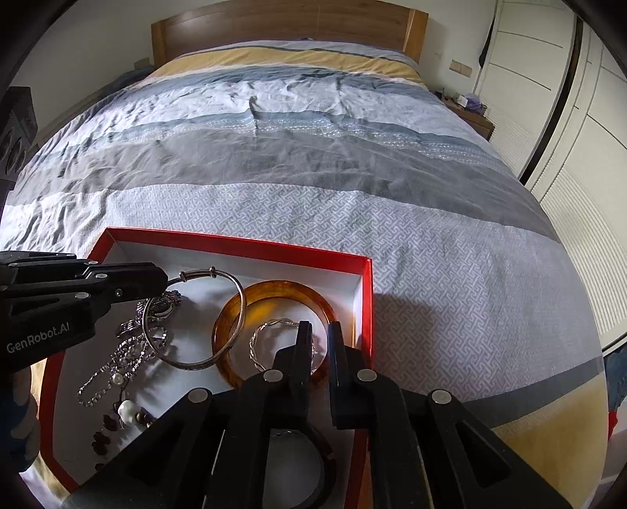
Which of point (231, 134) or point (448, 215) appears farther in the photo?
point (231, 134)

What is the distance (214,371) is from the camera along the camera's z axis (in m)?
0.12

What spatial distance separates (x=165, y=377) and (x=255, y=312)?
0.245 ft

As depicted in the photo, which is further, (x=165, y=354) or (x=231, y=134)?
(x=231, y=134)

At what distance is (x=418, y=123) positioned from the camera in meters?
0.41

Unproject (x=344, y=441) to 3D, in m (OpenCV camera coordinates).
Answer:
(0.014, 0.096, 0.106)

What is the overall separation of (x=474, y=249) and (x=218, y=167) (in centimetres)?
27.6

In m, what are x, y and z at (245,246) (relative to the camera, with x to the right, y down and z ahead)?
(-0.043, -0.012, 0.137)

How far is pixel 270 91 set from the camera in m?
0.47

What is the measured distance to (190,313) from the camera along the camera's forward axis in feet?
0.47

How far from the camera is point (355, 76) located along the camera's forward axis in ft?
2.29

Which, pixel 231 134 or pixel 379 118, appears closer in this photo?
pixel 231 134

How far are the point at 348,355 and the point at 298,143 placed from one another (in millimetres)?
267

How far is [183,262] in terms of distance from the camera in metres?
0.15

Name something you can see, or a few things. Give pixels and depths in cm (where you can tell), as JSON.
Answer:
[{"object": "nightstand", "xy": [474, 117], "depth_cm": 100.8}, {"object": "amber bangle", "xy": [274, 287]}, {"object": "dark bangle", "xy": [327, 468]}, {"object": "wooden headboard", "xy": [274, 27]}, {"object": "thin silver hoop", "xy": [195, 365]}, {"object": "chain necklace", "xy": [117, 360]}]

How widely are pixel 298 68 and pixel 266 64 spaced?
8.25 inches

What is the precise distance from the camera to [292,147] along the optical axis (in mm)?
270

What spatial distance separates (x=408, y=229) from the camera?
196 mm
